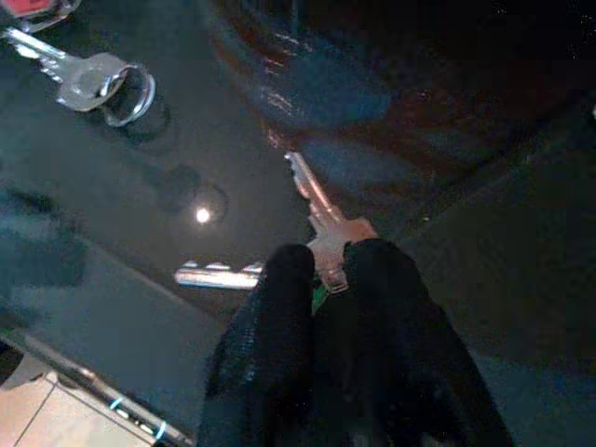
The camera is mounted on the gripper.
Prompt: Report the depth value at the point at (77, 120).
Response: 13.4 centimeters

Prompt: Report the depth value at the point at (71, 128).
Response: 13.4 centimeters

Prompt: Report the depth value at the point at (121, 302).
Response: 11.9 centimeters

Prompt: Report the depth value at the point at (302, 203).
Response: 12.6 centimeters

Prompt: Report the depth value at the point at (181, 130).
Response: 13.4 centimeters

Prompt: Report the depth value at the point at (54, 172).
Response: 13.1 centimeters

